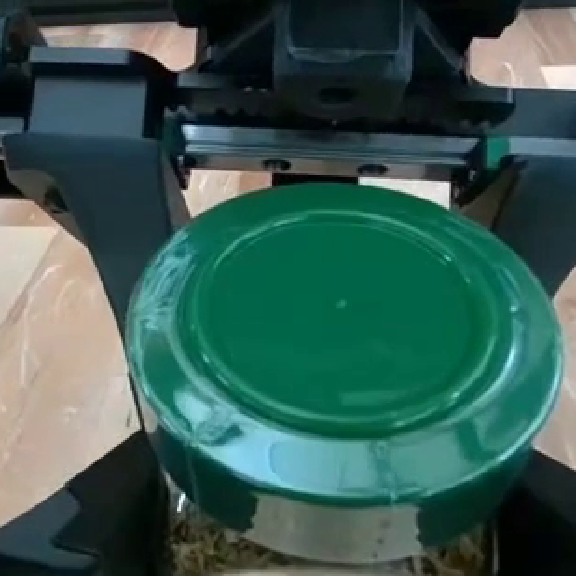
> Range to the green-capped jar?
Options: 2.8 cm | 4.2 cm | 6.6 cm
6.6 cm
> More than 2 cm wide: is that true of the green-capped jar?
Options: Yes | No
Yes
